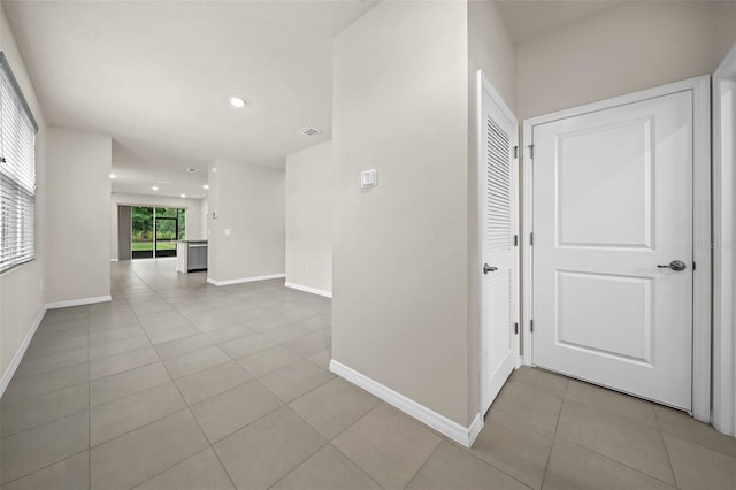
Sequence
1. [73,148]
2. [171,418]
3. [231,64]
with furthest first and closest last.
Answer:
[73,148], [231,64], [171,418]

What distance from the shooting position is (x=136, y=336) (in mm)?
2939

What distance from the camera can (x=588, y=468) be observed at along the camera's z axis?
50.8 inches

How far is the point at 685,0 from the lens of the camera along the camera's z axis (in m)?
1.66

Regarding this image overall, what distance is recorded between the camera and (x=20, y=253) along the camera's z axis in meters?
2.65

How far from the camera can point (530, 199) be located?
219 centimetres

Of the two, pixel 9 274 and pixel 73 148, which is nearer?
pixel 9 274

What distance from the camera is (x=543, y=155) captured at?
2.13 m

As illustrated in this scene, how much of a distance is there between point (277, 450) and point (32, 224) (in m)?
4.12

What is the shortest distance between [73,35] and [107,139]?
2.86m

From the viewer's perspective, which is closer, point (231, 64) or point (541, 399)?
point (541, 399)

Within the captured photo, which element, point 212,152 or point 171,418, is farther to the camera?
point 212,152

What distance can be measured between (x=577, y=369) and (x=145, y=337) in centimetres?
399

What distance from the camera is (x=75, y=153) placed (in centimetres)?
417

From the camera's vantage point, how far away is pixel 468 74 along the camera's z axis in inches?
56.2

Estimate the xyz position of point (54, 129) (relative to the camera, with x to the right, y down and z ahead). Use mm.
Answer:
(-4566, -1684, 4020)

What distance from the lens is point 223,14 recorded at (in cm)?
201

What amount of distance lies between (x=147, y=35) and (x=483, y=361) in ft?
11.2

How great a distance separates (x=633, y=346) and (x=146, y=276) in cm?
888

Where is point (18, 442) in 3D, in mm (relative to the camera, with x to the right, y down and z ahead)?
(-1815, 1025, 1435)

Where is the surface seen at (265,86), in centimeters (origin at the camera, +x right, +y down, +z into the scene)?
(-112, -172, 300)

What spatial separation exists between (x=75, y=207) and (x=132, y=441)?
4509 mm

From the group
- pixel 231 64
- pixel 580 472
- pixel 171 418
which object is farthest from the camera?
pixel 231 64
